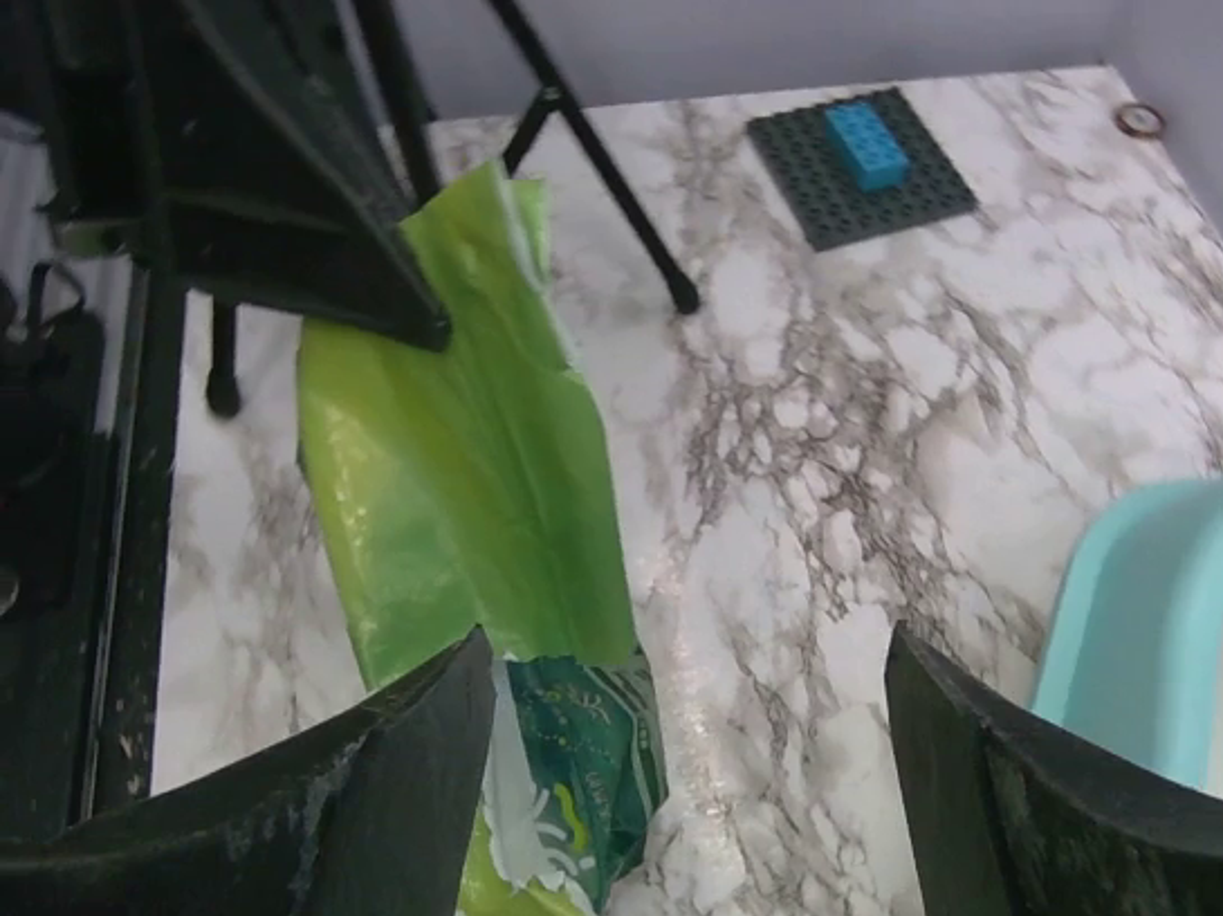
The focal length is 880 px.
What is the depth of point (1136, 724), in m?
0.313
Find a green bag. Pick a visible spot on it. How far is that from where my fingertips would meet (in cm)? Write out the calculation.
Where the fingertips would meet: pixel (687, 660), depth ≈ 14.9 cm
Green bag: pixel (456, 465), depth ≈ 23.7 cm
Forward = object depth - fingertip depth = 23.7 - 14.9 = 8.8 cm
Right of the fingertips ≈ -6.6 cm
Down from the fingertips ≈ -4.1 cm
Total distance = √(forward² + right² + down²) = √(8.8² + (-6.6)² + (-4.1)²) = 11.7 cm
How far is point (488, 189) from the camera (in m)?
0.199
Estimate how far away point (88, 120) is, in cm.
21.7
